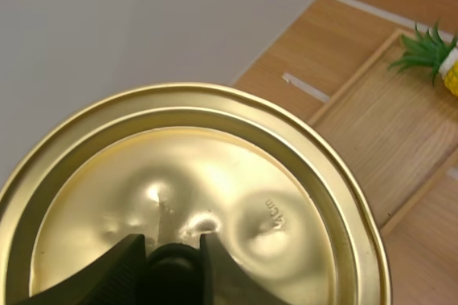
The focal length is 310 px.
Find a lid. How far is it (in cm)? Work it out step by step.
Location: (169, 163)
Opposite edges: (3, 188), (378, 235)
Apparent size = √((378 − 3)² + (235 − 188)²) = 378 px
True size ≈ 15.9 cm
Depth = focal length × true size / apparent size = 310 × 15.9 / 378 = 13.0 cm
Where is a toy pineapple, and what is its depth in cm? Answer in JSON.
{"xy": [427, 50], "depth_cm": 36.8}
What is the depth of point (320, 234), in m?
0.139
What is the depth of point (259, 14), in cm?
45.3
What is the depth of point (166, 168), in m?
0.144
